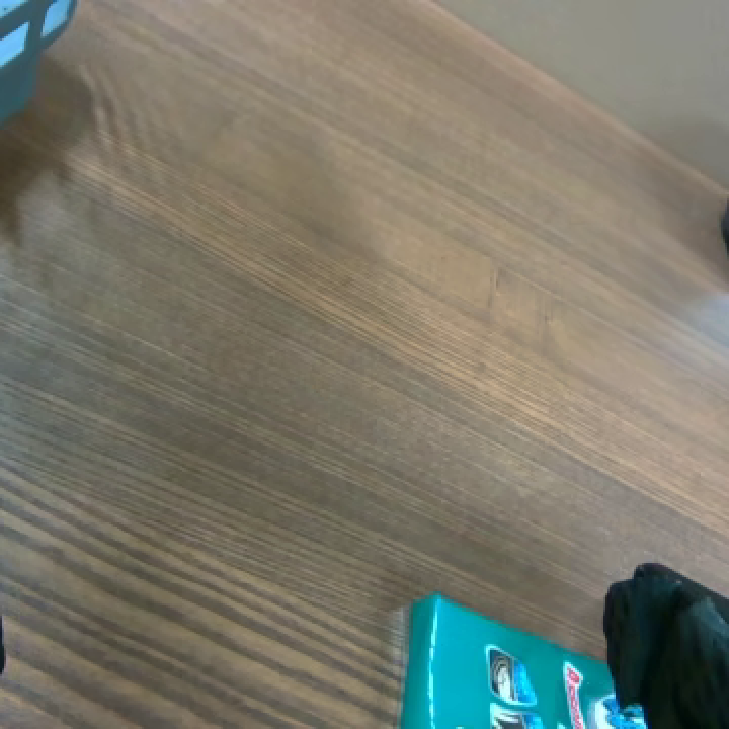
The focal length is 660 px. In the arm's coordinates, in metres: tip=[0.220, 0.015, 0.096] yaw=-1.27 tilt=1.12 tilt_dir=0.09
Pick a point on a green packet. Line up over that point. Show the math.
Green packet: at (495, 677)
Going straight down, the gripper lands at: (145, 705)
Error right in the picture ≈ 0.104 m
Error up in the picture ≈ 0.012 m
Picture right, in the arm's axes = (cos(yaw), sin(yaw)) = (cos(-1.27), sin(-1.27)) = (0.296, -0.955)
Picture up, in the arm's axes = (-sin(yaw), cos(yaw)) = (0.955, 0.296)
Move = error right * picture right + error up * picture up = 0.104 * (0.296, -0.955) + 0.012 * (0.955, 0.296) = (0.042, -0.096) m
Target = tip + move = (0.220, 0.015) + (0.042, -0.096) = (0.262, -0.081) m
Length of the move = sqrt(0.042^2 + (-0.096)^2) = 0.105 m
Lined up before the move (within 0.02 m)? 0.105 >= 0.02, so no
